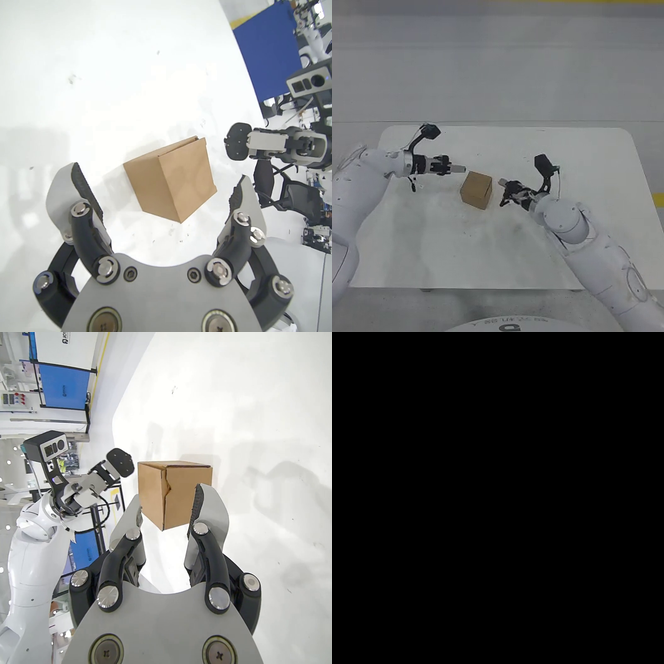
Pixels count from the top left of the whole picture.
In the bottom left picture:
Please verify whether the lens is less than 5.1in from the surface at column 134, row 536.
yes
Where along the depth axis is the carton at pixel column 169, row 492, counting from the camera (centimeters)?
18.8
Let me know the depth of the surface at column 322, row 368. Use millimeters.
97
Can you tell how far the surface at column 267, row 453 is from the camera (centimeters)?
14.9
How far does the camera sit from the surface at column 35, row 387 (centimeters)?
318.7
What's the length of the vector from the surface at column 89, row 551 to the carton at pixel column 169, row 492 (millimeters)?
4044
